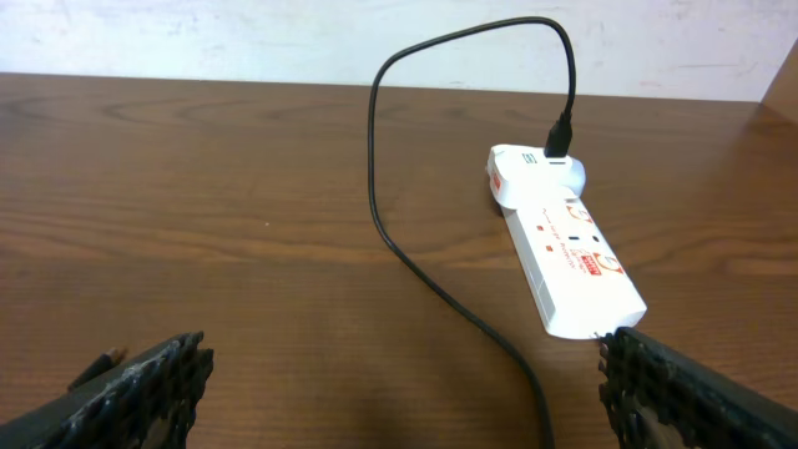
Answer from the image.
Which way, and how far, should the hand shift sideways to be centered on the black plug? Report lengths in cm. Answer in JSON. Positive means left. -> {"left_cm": -12.2}
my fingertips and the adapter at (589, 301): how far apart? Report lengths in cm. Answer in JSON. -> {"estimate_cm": 18.4}
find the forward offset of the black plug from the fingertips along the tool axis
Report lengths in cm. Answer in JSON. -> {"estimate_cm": 23.4}
